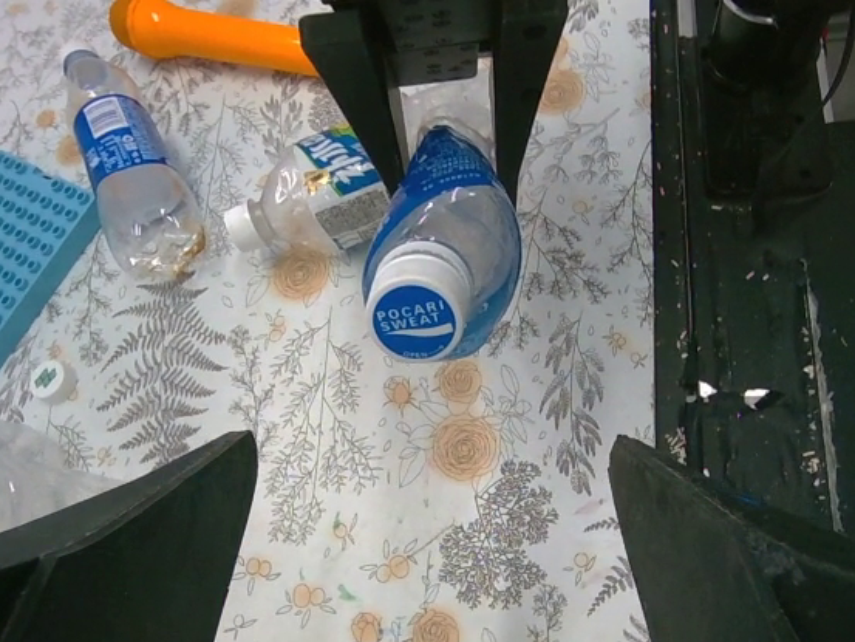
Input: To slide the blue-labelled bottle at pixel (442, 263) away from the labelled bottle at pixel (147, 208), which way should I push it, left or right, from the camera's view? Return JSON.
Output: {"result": "right"}
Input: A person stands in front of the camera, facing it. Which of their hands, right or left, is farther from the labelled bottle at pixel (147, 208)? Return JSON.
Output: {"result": "left"}
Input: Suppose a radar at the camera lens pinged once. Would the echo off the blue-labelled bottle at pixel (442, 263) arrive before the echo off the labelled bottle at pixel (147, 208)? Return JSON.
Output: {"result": "yes"}
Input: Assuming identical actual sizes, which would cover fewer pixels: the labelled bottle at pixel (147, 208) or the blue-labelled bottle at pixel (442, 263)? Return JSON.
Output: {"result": "the labelled bottle"}
